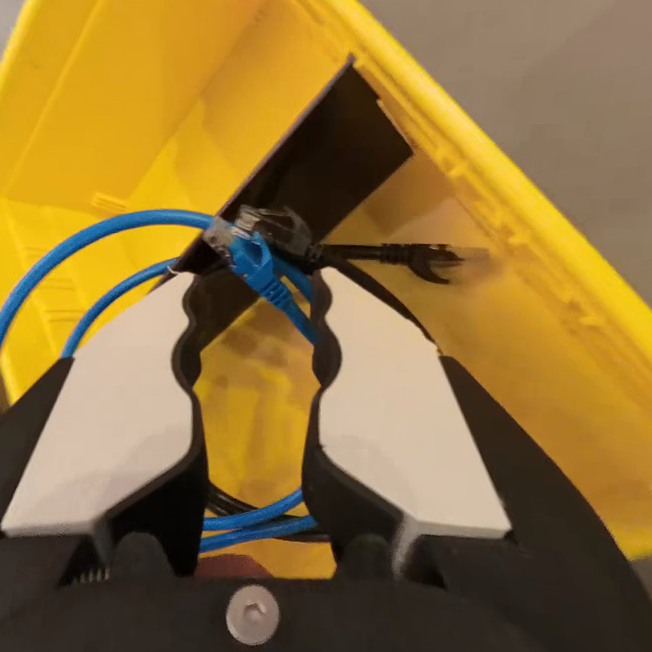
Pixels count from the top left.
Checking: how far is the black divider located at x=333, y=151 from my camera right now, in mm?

Approximately 164mm.

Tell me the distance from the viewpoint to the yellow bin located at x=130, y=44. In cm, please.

Approximately 21.2cm.

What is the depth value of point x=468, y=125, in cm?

Approximately 9.3cm.

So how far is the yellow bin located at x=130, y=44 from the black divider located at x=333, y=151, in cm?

Approximately 14.3cm.

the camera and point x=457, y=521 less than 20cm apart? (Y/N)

Y.

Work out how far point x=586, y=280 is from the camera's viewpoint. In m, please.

Approximately 0.085m.

